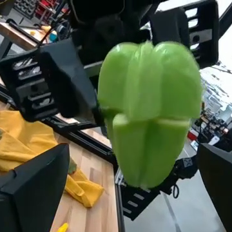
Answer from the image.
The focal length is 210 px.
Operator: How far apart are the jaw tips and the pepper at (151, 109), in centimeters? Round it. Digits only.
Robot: 3
